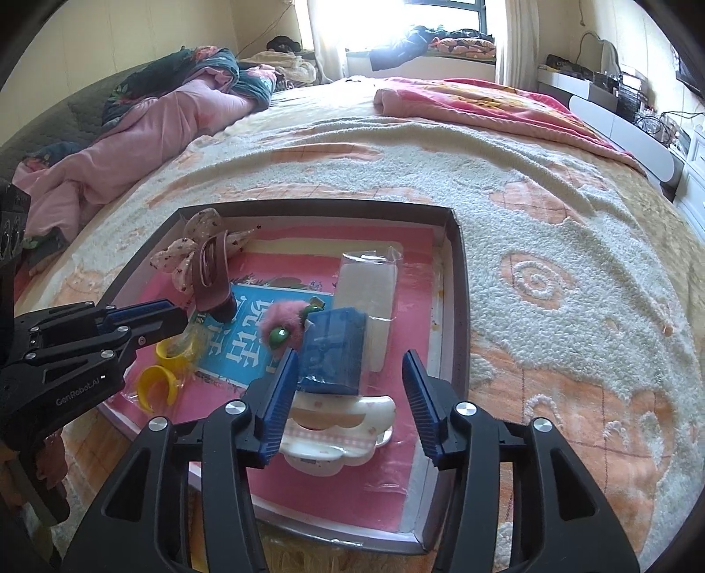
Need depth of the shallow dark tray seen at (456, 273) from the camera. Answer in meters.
0.167

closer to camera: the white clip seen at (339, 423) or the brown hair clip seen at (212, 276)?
white clip

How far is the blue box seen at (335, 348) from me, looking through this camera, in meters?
0.127

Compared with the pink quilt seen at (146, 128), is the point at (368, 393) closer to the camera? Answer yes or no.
Yes

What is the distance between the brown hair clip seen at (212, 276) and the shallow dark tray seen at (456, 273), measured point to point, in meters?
0.176

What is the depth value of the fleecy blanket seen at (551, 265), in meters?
0.191

